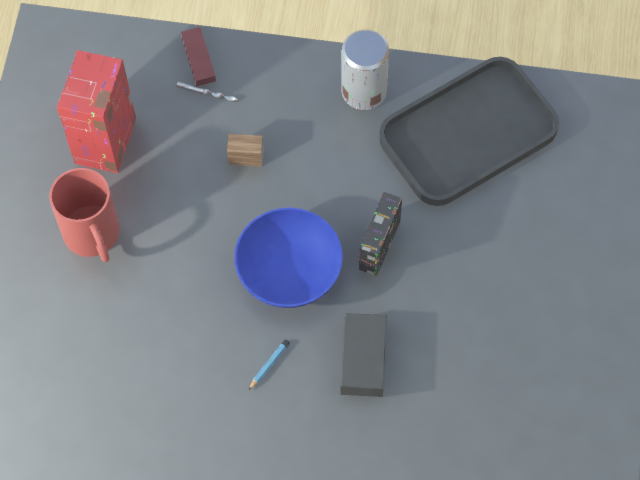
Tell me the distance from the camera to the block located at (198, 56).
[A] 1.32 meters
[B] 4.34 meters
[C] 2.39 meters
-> C
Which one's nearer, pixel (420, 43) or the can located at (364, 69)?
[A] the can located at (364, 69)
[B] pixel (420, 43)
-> A
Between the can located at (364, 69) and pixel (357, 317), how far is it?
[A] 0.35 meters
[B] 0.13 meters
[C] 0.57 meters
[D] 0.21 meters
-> A
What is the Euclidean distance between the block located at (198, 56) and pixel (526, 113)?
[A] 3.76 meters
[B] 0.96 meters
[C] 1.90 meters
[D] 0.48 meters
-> D
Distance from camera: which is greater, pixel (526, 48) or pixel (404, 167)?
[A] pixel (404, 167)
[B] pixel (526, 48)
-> B
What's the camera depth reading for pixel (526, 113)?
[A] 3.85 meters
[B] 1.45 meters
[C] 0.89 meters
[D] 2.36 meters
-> D
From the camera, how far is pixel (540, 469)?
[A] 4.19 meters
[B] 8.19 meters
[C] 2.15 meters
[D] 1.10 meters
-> C
